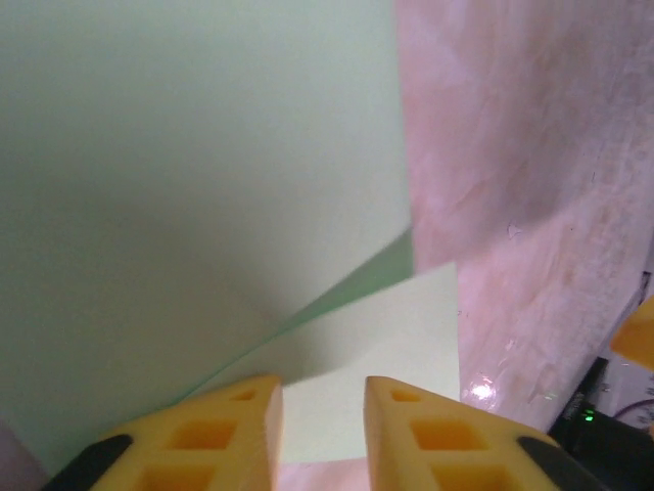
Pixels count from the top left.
Question: How does the arm need to move the fingertips, in the gripper frame, to reach the paper at pixel (x=204, y=153) in centimeters?
Answer: 2.1 to the left, then 5.6 up, then 0.2 forward

